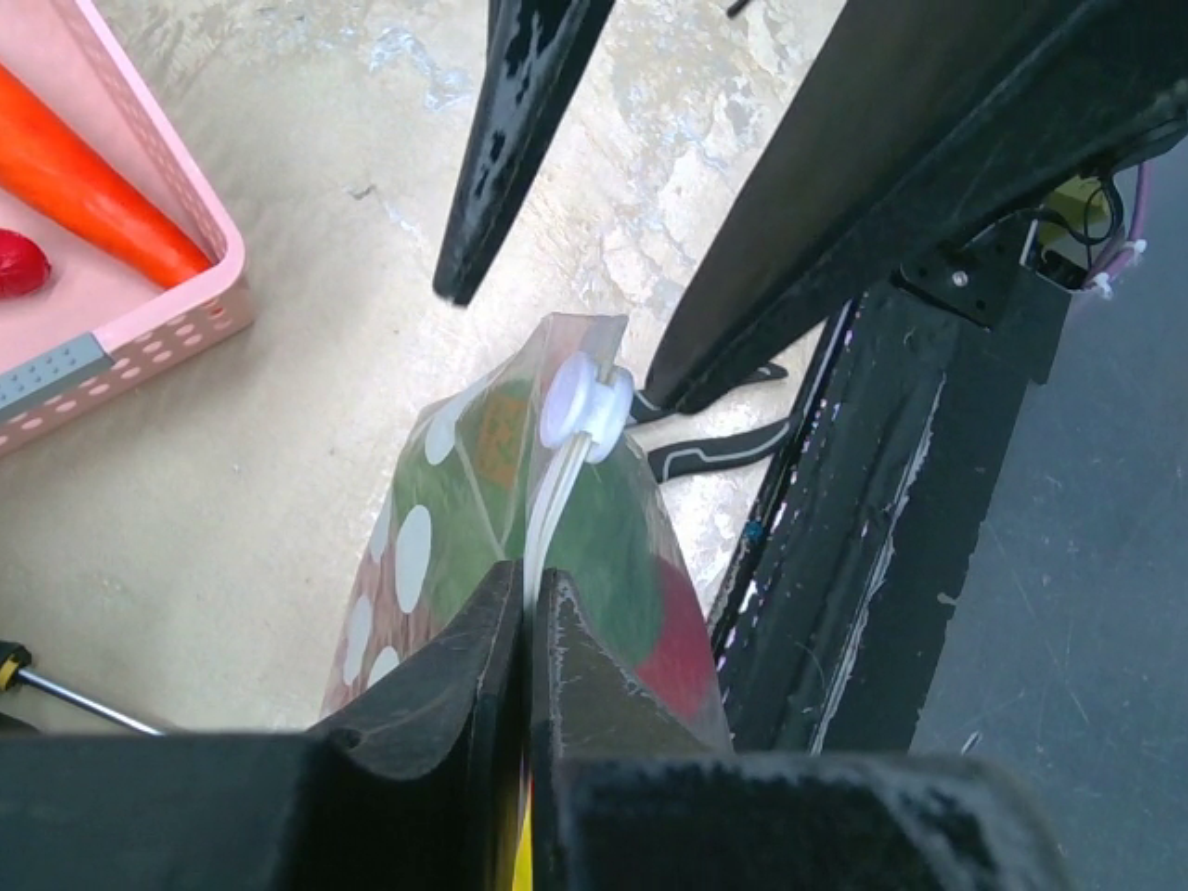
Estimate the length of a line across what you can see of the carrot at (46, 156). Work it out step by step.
True span ≈ 3.8 cm
Opposite edges: (17, 195), (68, 127)
Span in the image = √((68 - 17)² + (195 - 127)²) = 85 px
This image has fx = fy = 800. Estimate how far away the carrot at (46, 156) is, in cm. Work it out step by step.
Distance from the camera = focal length × true span / span in the image = 800 × 3.8 / 85 = 35.8 cm
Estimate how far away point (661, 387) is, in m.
0.110
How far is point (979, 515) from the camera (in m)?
0.445
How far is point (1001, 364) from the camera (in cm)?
46.7
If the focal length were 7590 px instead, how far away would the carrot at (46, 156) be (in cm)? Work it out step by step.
Distance from the camera = focal length × true span / span in the image = 7590 × 3.8 / 85 = 339.3 cm
